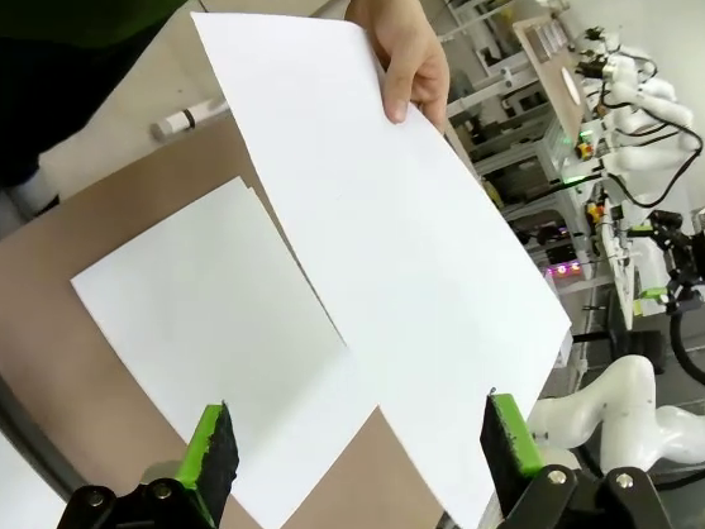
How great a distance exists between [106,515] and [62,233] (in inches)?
12.28

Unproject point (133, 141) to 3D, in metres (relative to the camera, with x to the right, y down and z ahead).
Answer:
(-0.676, -0.388, 1.272)

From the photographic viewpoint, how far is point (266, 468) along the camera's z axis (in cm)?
40.6

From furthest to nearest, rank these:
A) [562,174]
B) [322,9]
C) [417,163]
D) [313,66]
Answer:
[562,174], [322,9], [417,163], [313,66]

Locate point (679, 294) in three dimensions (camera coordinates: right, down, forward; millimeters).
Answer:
(445, 37, 511)

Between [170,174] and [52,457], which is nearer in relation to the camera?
[52,457]

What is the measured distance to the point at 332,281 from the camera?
9.26 inches

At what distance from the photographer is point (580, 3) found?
12.444ft

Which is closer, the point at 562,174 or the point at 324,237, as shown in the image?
the point at 324,237

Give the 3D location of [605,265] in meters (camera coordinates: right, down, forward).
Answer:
(1.302, -0.005, 2.106)

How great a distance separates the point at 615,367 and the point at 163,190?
33.20 inches

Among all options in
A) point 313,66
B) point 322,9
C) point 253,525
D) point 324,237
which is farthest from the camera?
point 322,9

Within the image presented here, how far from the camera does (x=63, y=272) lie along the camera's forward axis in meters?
0.315

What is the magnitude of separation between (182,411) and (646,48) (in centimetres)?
514.6

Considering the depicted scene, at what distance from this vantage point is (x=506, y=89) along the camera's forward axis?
1731mm

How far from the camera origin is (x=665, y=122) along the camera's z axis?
1626 millimetres

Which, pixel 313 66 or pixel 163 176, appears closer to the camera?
pixel 313 66

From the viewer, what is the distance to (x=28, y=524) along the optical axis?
0.236 metres

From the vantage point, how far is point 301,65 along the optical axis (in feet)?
0.913

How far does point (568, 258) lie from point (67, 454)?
2409 mm

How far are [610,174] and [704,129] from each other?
3212mm

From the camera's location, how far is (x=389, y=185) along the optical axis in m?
0.288

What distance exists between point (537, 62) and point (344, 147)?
1811 mm
